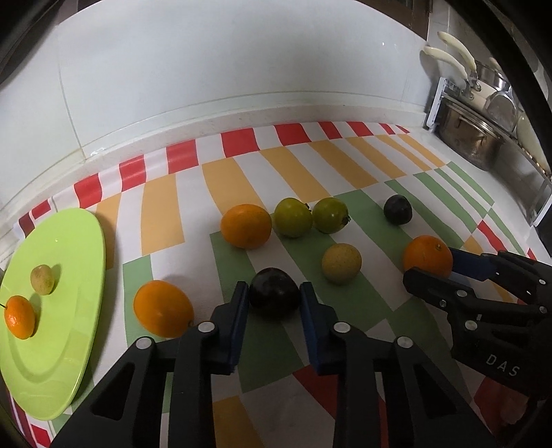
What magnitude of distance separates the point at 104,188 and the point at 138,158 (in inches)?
2.28

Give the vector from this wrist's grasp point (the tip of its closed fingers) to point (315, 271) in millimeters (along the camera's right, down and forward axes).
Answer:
(29, -9, 13)

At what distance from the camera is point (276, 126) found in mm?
268

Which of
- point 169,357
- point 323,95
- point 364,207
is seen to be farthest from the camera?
point 323,95

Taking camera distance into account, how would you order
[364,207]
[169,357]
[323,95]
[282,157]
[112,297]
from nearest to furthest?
[169,357] < [112,297] < [364,207] < [282,157] < [323,95]

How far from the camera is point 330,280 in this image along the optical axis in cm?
13.2

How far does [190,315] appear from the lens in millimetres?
106

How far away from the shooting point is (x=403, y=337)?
66mm

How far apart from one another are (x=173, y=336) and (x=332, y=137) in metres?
0.31

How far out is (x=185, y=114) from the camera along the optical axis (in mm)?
217

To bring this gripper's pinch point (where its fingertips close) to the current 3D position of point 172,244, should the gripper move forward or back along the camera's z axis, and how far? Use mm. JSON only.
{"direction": "forward", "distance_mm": 24}

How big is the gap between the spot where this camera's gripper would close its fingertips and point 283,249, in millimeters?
35

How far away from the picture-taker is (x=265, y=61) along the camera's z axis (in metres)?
0.21

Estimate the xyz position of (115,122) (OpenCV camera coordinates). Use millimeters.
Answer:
(-190, -135, 176)

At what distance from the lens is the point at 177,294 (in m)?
0.10

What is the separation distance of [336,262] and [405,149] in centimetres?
29.9

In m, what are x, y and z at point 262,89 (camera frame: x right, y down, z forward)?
(-0.016, -0.196, 0.239)

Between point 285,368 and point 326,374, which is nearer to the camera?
point 326,374

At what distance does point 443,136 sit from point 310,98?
15.77 inches

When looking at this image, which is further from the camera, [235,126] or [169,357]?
[235,126]

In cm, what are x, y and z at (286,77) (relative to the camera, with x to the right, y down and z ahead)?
(1.8, -21.8, 23.7)

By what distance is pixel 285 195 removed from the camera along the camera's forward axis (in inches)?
7.64

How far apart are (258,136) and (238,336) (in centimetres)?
24.6

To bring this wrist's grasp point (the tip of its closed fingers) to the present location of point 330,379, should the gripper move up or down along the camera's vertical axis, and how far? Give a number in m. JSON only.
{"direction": "down", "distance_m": 0.047}

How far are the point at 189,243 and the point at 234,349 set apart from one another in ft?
0.34

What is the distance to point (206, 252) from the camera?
15.1 centimetres

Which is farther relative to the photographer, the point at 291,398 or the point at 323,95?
the point at 323,95
